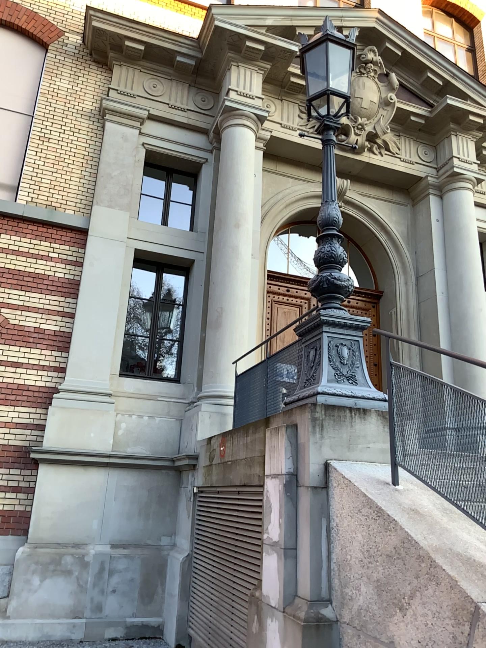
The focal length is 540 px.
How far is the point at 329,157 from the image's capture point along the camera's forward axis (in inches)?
188

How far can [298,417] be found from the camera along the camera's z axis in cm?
385

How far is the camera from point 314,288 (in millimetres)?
4555

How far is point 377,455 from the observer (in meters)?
3.67

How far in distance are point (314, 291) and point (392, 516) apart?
2112 millimetres

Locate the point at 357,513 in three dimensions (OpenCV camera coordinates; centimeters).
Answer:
(69, 118, 321)

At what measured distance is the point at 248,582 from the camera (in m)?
4.43

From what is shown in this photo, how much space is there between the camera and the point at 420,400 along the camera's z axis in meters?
3.28

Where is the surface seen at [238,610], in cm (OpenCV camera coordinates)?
(-3, 246, 451)

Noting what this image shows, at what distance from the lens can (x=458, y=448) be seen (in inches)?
115

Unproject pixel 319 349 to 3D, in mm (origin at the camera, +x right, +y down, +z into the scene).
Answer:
(599, 251, 4176)

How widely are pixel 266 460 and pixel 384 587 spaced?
127cm

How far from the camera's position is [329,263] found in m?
4.50

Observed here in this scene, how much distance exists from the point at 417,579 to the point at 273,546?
46.0 inches

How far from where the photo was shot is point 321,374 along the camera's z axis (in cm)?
407
